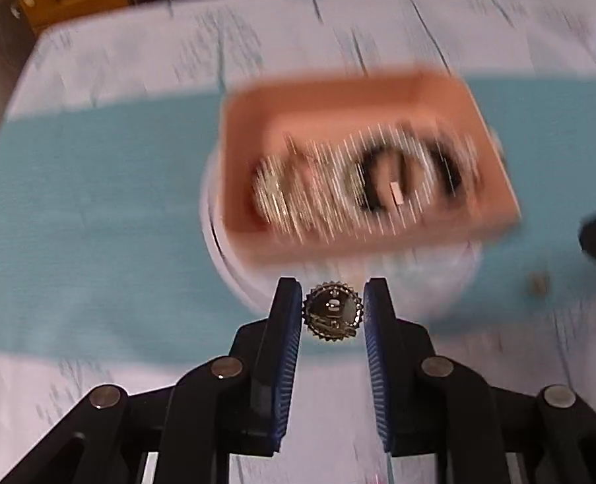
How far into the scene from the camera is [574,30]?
0.366m

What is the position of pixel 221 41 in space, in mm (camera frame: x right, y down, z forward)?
(-78, -192, 356)

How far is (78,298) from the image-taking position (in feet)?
0.832

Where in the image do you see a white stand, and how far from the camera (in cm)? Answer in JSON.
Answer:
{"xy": [411, 286], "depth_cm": 25.1}

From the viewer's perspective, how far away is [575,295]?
0.239 m

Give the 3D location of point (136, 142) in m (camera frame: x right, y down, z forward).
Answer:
(-0.133, -0.077, 0.306)

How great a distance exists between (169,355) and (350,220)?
14.1 cm

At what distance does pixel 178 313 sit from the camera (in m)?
0.249

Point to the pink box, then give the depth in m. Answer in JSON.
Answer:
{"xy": [451, 95], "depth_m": 0.276}

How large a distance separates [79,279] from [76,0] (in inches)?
34.83

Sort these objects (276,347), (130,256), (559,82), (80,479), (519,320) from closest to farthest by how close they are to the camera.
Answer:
(80,479)
(276,347)
(519,320)
(130,256)
(559,82)

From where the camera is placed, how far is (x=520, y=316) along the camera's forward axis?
0.778 ft

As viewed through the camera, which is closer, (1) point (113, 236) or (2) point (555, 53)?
(1) point (113, 236)

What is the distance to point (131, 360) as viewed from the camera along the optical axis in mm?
236

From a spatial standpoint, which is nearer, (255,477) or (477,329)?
(255,477)

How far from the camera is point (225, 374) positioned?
8.2cm

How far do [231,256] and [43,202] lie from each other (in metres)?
0.172

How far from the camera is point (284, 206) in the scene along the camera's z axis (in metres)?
0.255

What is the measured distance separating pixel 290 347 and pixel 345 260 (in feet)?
0.519

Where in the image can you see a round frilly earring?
[335, 322]
